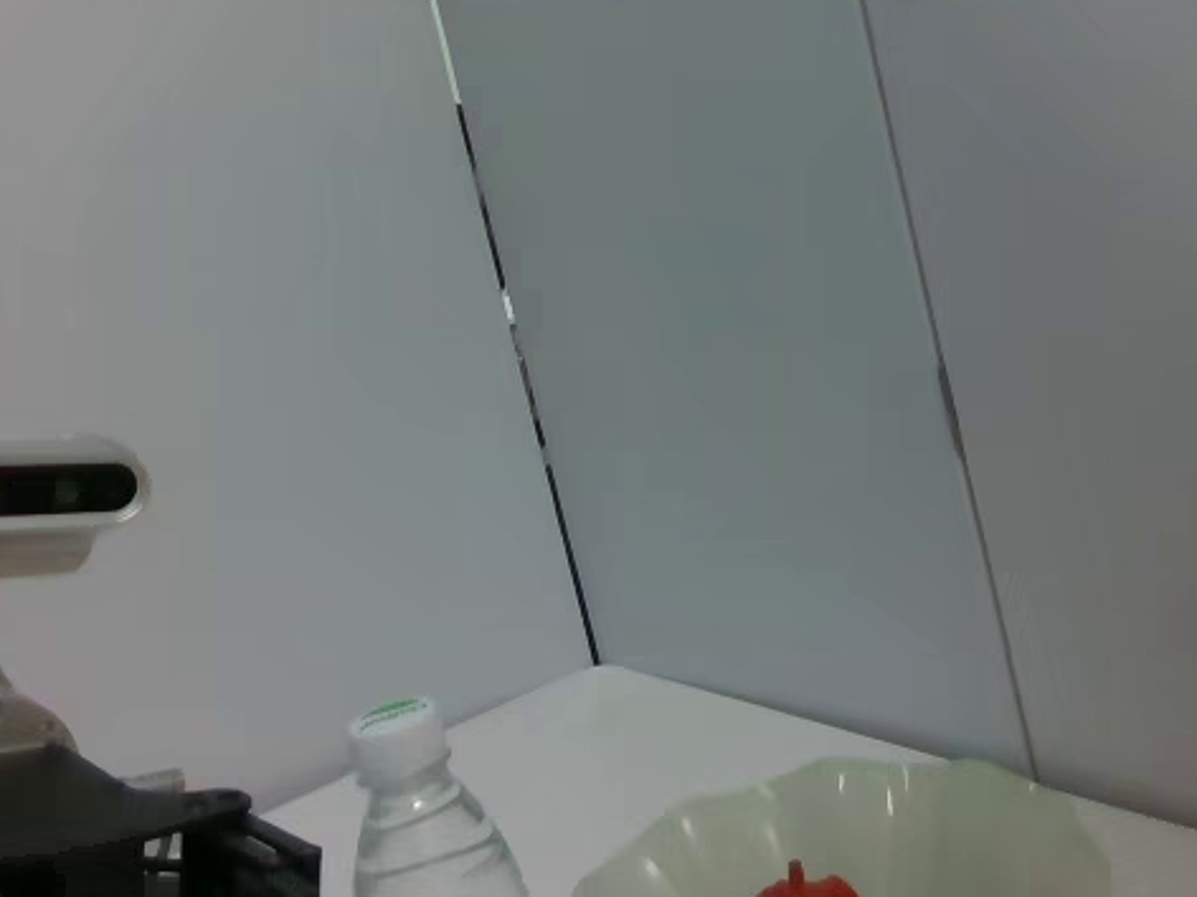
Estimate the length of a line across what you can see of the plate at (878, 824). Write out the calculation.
Real span ≈ 18.8 cm
Edges: (647, 827), (1084, 827)
Apparent span = 1084 - 647 = 437 px
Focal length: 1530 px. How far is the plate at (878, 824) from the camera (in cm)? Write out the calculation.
Depth = focal length × real span / apparent span = 1530 × 18.8 / 437 = 65.8 cm
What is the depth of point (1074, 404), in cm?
69.8
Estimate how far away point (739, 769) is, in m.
0.875
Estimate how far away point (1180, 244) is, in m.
0.630
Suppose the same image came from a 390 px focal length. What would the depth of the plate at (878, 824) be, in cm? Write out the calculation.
Depth = focal length × real span / apparent span = 390 × 18.8 / 437 = 16.8 cm
